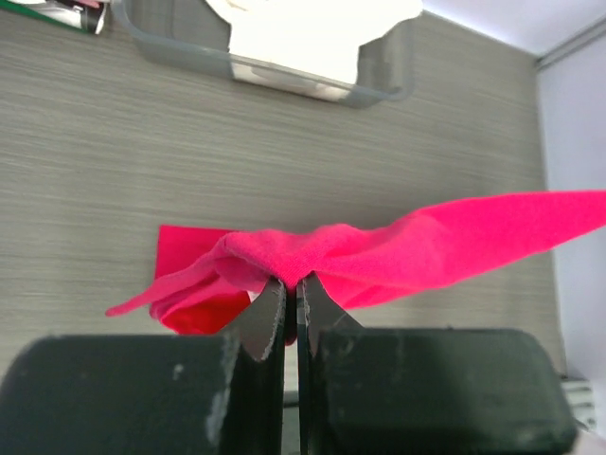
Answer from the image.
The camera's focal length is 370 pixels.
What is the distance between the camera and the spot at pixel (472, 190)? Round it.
70 centimetres

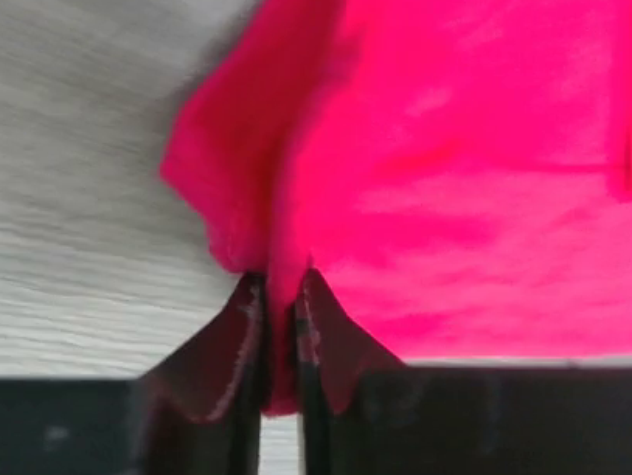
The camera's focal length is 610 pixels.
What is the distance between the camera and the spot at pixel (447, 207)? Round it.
18 centimetres

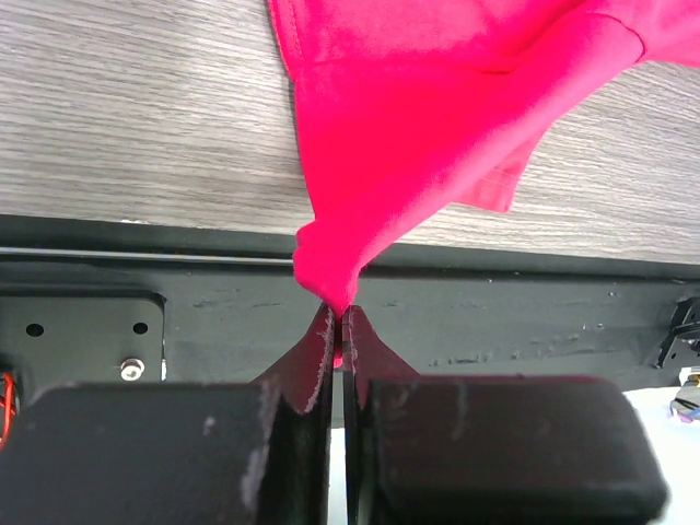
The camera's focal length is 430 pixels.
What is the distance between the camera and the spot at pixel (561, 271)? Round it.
30 centimetres

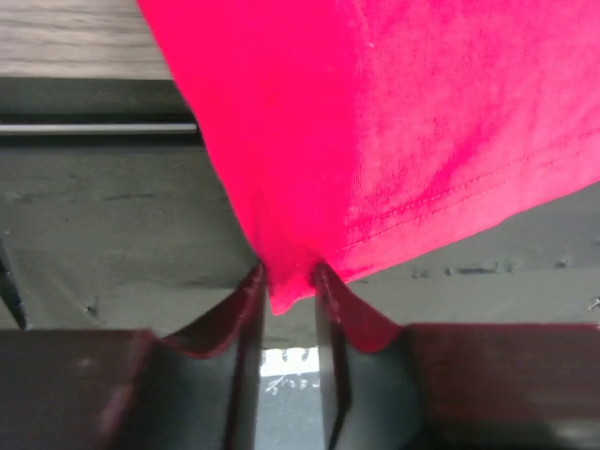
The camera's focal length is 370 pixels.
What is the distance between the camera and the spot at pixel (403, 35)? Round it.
10 centimetres

